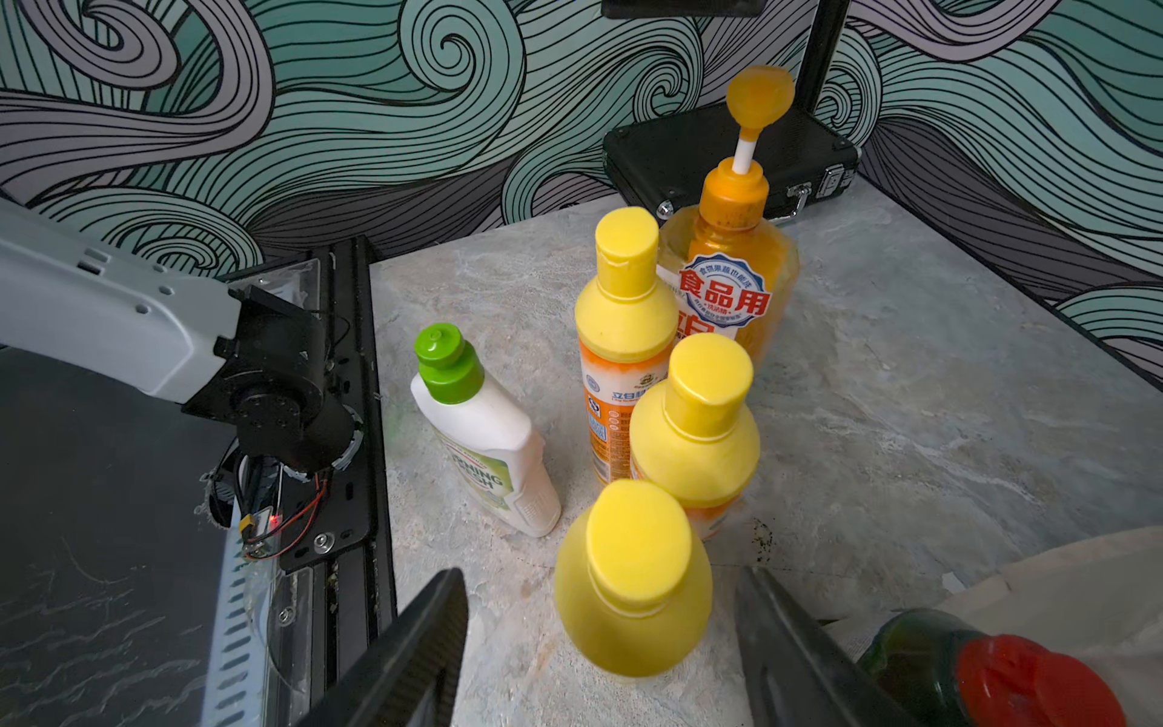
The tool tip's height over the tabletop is 24.0 cm.
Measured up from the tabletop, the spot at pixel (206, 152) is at 13.4 cm.
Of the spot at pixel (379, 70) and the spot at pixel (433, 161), the spot at pixel (433, 161) is lower.
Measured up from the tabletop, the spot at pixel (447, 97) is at 14.0 cm.
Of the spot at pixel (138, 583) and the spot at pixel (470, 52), the spot at pixel (138, 583) is lower.
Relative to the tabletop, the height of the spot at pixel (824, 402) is 0.0 cm.
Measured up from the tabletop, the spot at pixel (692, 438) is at 21.3 cm.
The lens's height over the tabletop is 34.6 cm.
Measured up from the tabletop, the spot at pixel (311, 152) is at 11.4 cm.
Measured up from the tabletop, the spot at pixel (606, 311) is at 20.7 cm.
